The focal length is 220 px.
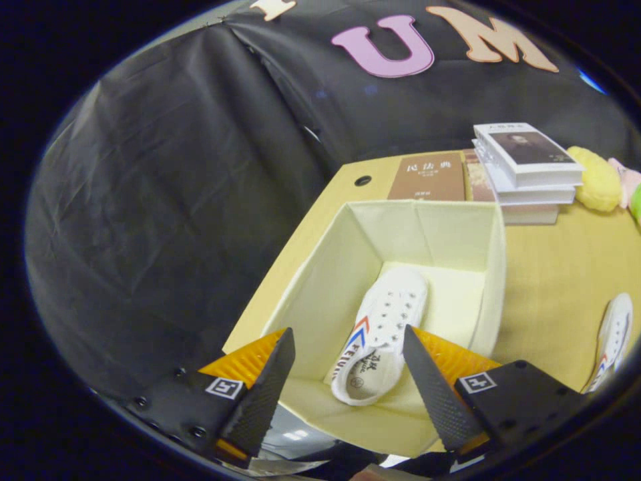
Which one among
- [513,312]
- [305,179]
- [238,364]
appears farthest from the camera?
[305,179]

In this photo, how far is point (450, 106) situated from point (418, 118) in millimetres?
132

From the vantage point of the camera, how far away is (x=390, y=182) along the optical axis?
22.50 inches

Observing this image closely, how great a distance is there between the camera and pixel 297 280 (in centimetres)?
24.1

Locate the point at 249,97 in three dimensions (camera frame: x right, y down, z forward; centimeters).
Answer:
(-31.3, -65.6, 66.6)

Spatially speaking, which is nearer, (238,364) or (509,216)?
(238,364)

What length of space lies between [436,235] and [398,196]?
24.3cm

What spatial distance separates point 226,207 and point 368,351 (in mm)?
721

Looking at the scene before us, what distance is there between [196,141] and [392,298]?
832 millimetres

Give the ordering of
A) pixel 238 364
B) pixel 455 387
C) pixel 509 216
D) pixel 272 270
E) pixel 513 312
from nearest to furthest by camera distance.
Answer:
pixel 455 387, pixel 238 364, pixel 513 312, pixel 509 216, pixel 272 270

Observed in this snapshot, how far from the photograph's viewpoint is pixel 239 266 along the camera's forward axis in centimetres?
80.7

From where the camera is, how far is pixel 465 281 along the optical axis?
0.865 ft

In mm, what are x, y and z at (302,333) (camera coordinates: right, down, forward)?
(-26, 129, 245)

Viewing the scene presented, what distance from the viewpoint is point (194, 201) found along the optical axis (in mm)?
677

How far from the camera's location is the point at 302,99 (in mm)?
726

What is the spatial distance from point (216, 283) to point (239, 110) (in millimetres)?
777

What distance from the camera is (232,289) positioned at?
795mm

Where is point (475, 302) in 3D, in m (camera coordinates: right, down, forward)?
(0.212, 0.098, 0.235)

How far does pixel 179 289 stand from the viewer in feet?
2.17

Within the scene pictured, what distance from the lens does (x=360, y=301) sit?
0.33m

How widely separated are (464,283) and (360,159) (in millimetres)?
770

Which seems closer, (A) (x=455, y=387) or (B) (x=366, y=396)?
(A) (x=455, y=387)
